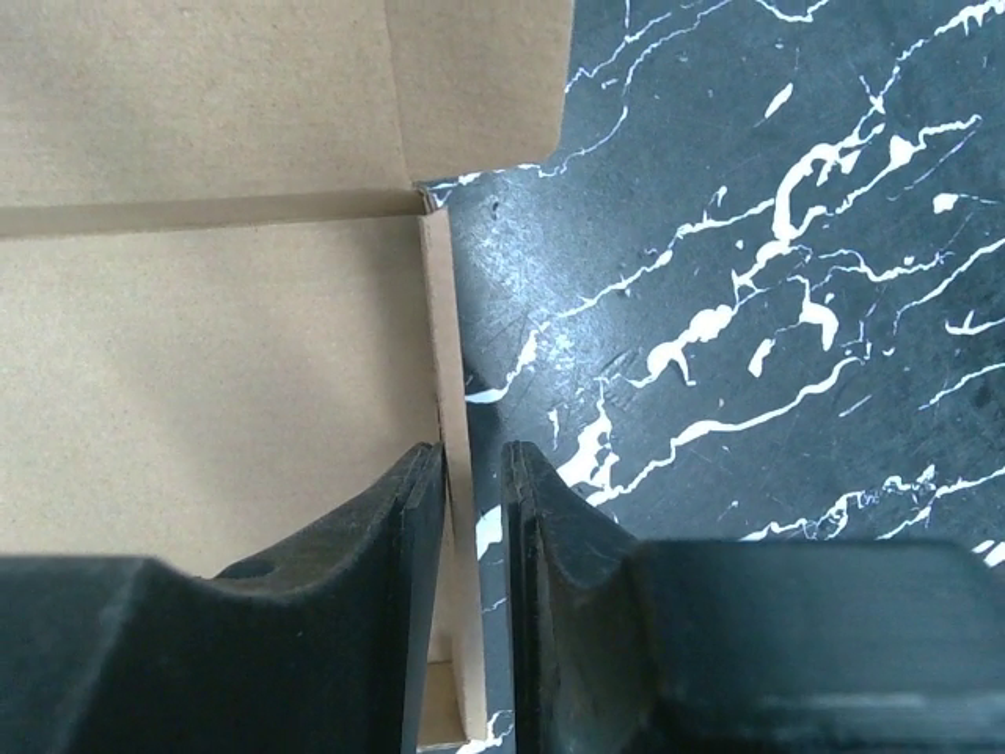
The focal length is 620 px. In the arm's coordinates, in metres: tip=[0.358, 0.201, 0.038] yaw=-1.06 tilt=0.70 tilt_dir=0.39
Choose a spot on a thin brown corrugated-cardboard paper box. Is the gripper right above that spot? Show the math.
Thin brown corrugated-cardboard paper box: at (228, 305)
Where the gripper would land: (470, 452)
Gap right in the picture ≈ -0.057 m
Gap up in the picture ≈ 0.034 m
Picture right, in the arm's axes = (cos(yaw), sin(yaw)) = (cos(-1.06), sin(-1.06)) = (0.489, -0.872)
Picture up, in the arm's axes = (-sin(yaw), cos(yaw)) = (0.872, 0.489)
Move = gap right * picture right + gap up * picture up = -0.057 * (0.489, -0.872) + 0.034 * (0.872, 0.489) = (0.002, 0.066) m
New position = tip + move = (0.358, 0.201) + (0.002, 0.066) = (0.360, 0.267) m
Length of the move = sqrt(0.002^2 + 0.066^2) = 0.066 m
Lined up (within 0.02 m)? 0.066 >= 0.02, so no
